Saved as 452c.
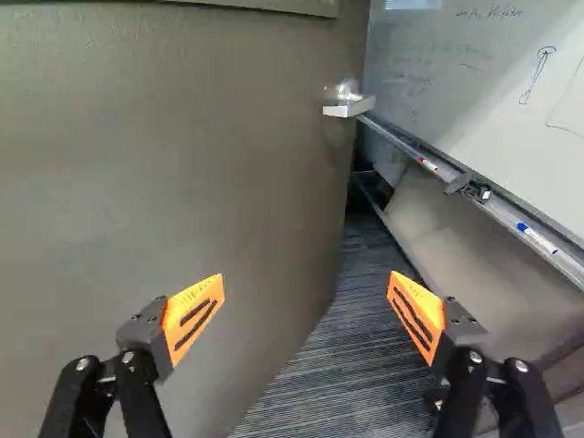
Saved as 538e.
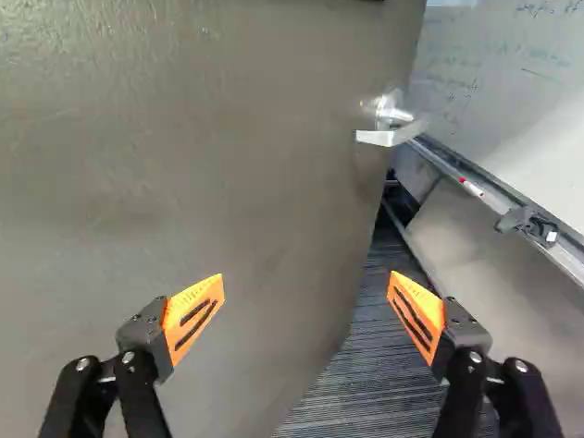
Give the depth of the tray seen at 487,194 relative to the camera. 744 mm.
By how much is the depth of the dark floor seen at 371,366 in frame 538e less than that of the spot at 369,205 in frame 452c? 973 mm.
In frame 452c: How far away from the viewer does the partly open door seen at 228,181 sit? 381 mm.
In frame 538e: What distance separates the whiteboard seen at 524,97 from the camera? 636 mm.
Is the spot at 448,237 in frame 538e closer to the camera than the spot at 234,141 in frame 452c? No.
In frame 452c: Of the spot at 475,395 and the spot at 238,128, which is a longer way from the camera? The spot at 238,128.
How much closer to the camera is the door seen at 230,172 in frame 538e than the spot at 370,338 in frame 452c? 800 mm.
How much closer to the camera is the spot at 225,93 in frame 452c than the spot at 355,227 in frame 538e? 196 mm.
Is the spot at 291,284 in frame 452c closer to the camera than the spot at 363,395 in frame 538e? Yes.
